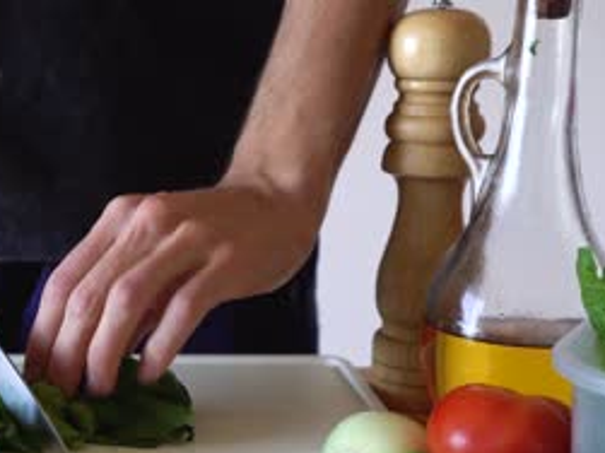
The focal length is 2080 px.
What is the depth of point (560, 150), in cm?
118.0
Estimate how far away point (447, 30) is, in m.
1.239
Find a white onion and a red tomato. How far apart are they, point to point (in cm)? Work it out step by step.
White onion: at (374, 444), depth ≈ 113.2 cm
Red tomato: at (502, 449), depth ≈ 107.2 cm
Difference across the image ≈ 5.7 cm
Depth difference = 113.2 - 107.2 = 6.0 cm
Straight-line distance = √(difference across the image² + depth difference²) = √(5.7² + 6.0²) = 8.3 cm
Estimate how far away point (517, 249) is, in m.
1.183
